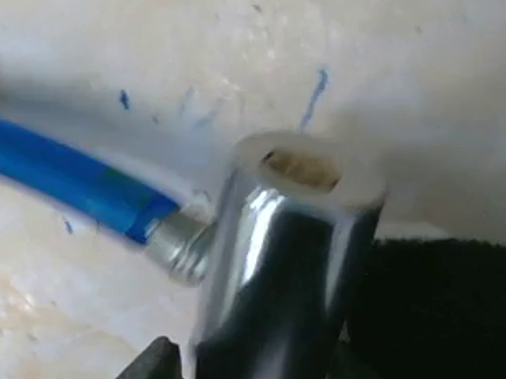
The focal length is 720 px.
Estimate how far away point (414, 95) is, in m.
0.131
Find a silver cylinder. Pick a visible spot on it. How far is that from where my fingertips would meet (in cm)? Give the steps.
Where the fingertips would meet: at (255, 352), depth ~ 14.9 cm
Silver cylinder: at (301, 194), depth ~ 10.5 cm
Forward = object depth - fingertip depth = 10.5 - 14.9 = -4.4 cm
Right of the fingertips ~ 0.8 cm
Down from the fingertips ~ -2.9 cm
Total distance = sqrt(forward**2 + right**2 + down**2) = sqrt((-4.4)**2 + 0.8**2 + (-2.9)**2) = 5.3 cm
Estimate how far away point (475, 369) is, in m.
0.123
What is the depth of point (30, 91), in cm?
15.5
